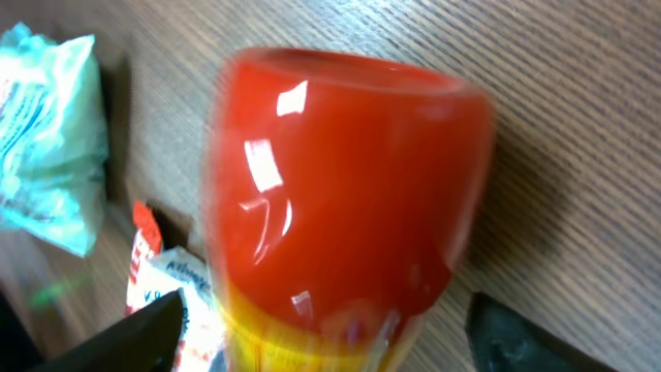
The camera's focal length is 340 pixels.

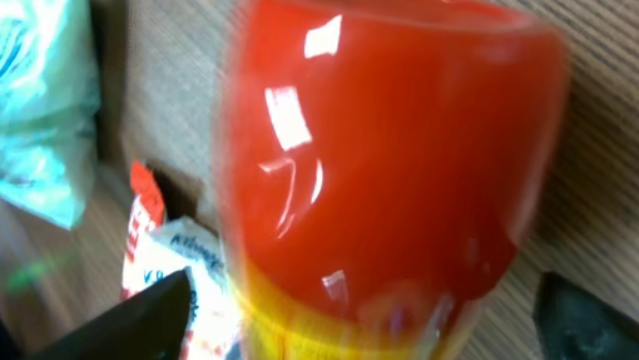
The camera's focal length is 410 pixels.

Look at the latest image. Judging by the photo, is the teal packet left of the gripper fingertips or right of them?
Left

